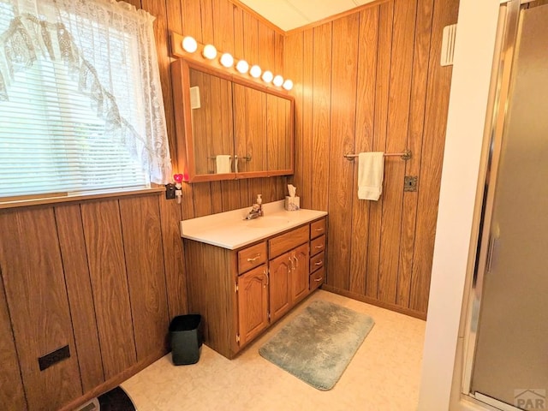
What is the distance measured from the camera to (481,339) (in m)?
1.28

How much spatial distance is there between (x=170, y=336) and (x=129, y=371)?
30 cm

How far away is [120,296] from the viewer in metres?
1.62

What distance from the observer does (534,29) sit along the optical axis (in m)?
1.03

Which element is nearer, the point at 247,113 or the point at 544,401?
the point at 544,401

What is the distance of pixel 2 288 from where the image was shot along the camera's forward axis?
120 cm

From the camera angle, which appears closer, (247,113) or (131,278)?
(131,278)

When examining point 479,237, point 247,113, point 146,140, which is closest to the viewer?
point 479,237

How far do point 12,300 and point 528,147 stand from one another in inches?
92.2

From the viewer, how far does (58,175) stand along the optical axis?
135cm

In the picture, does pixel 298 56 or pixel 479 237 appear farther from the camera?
pixel 298 56

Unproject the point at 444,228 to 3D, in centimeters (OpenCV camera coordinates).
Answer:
(77, 10, 120)

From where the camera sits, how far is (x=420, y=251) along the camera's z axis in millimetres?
2225

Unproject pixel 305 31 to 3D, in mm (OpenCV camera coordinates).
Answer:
(300, -1671, 2557)

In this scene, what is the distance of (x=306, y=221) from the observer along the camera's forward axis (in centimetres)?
232

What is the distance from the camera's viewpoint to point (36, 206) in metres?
1.27

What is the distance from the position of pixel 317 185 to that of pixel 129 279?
183 cm

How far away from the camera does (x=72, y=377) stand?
145 cm

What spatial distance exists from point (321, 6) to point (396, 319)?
107 inches

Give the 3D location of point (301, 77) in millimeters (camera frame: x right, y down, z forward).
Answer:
(277, -1272, 2650)

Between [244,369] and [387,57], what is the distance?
8.49ft

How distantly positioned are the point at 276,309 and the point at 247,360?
41 centimetres

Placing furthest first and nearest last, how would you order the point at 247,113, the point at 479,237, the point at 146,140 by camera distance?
the point at 247,113 > the point at 146,140 > the point at 479,237
